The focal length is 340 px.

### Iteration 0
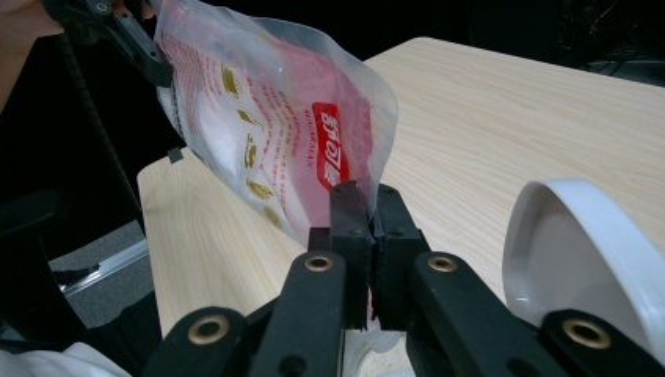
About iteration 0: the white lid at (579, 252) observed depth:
0.10m
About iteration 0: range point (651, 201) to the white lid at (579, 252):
0.27m

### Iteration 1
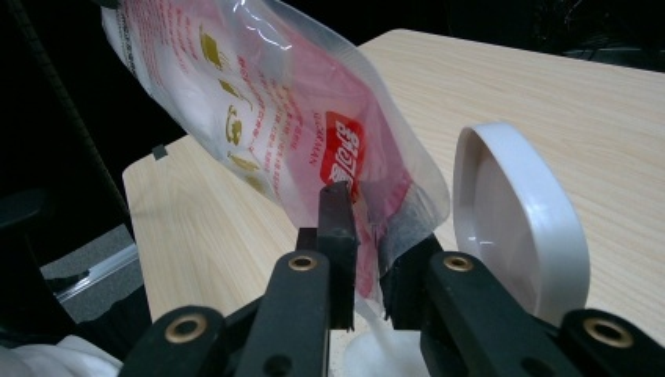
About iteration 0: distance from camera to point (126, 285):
1.20m
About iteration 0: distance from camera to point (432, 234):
0.32m
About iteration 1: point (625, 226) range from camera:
0.27m
